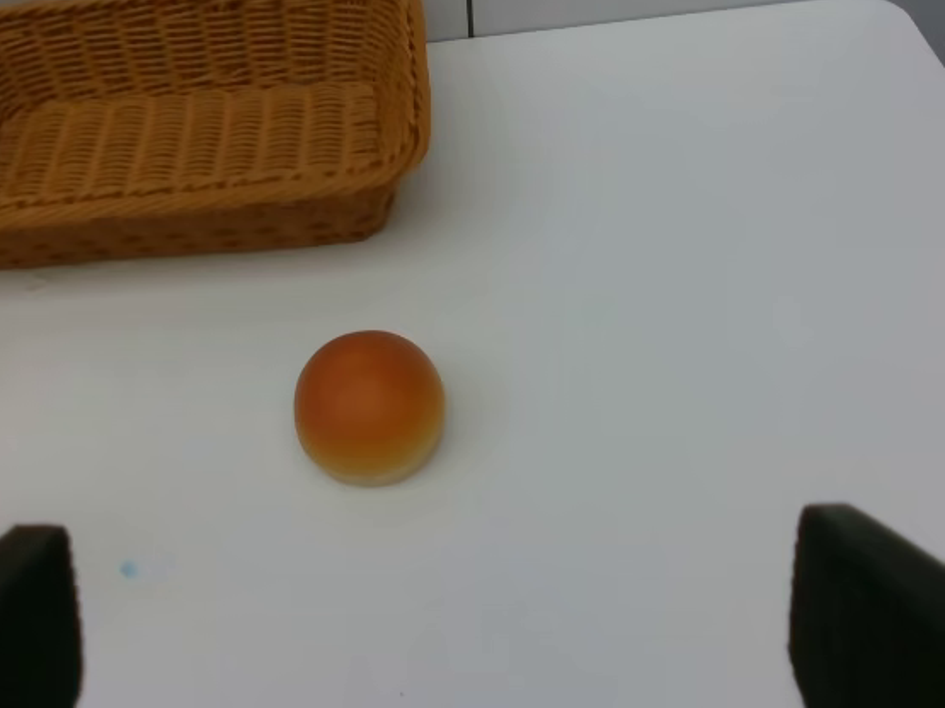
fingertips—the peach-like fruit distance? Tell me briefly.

I'd put it at 297 mm.

